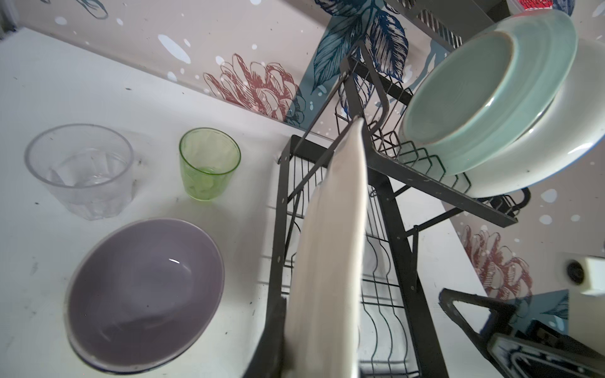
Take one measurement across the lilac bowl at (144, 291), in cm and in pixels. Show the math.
Real size ~ 10.9 cm
Opposite edges: (87, 256), (200, 336)
Size in the image = sqrt((200 - 87)**2 + (336 - 256)**2) = 138 px
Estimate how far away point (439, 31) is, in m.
0.327
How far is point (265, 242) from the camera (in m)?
0.370
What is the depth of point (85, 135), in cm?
25.0
